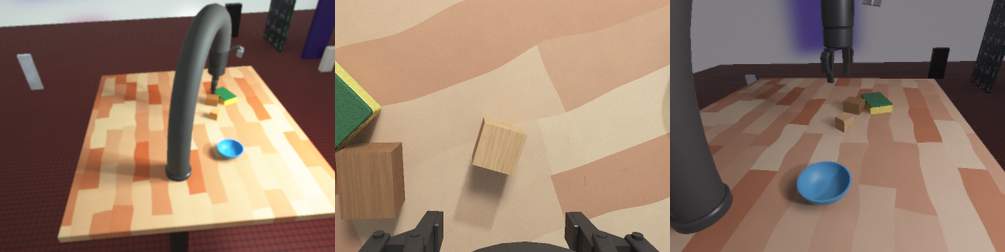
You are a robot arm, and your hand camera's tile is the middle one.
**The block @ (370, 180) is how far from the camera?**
~25 centimeters.

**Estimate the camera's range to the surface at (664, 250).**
~33 centimeters.

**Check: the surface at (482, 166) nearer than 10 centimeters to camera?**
No.

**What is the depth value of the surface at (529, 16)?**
~27 centimeters.

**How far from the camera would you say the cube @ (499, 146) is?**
~25 centimeters.

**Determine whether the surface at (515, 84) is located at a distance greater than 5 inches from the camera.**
Yes.

